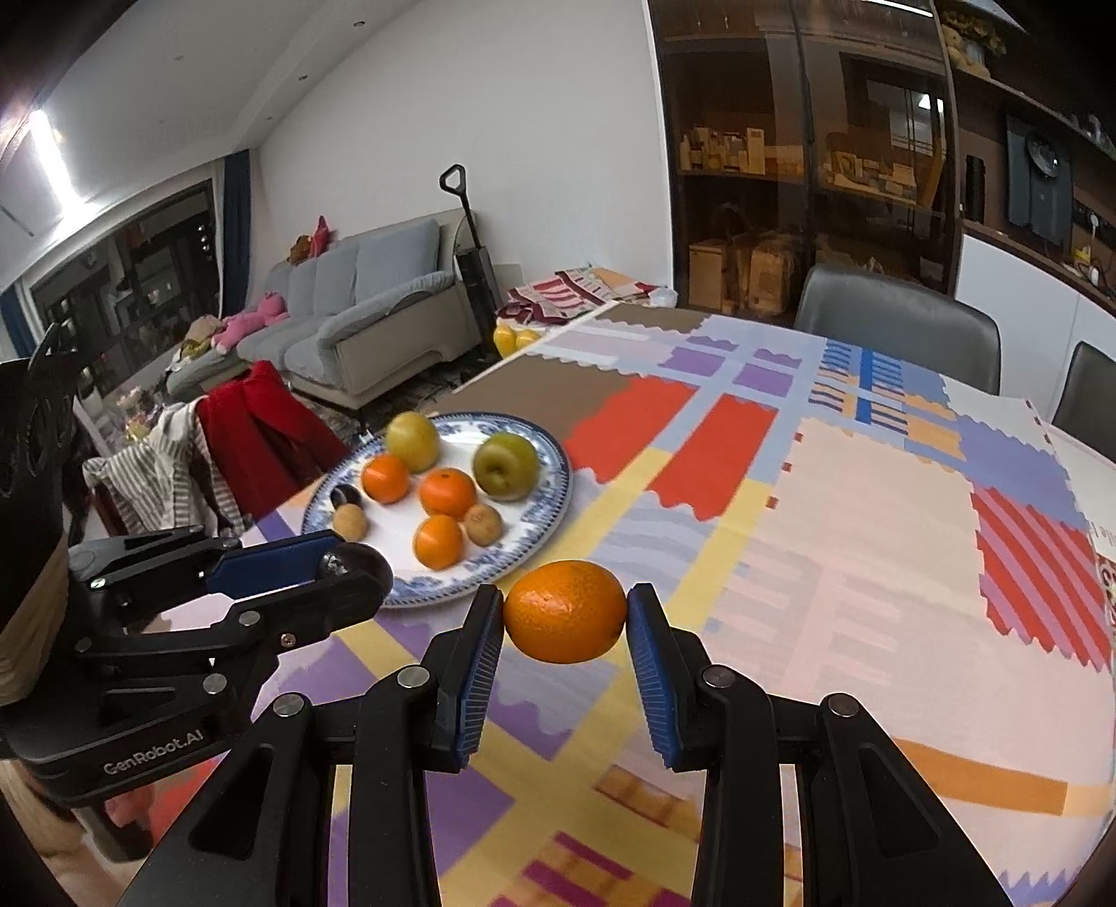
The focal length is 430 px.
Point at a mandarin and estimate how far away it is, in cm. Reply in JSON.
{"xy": [566, 611], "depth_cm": 10.7}
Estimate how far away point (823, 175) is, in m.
0.767
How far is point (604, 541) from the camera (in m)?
0.279
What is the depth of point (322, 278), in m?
2.484
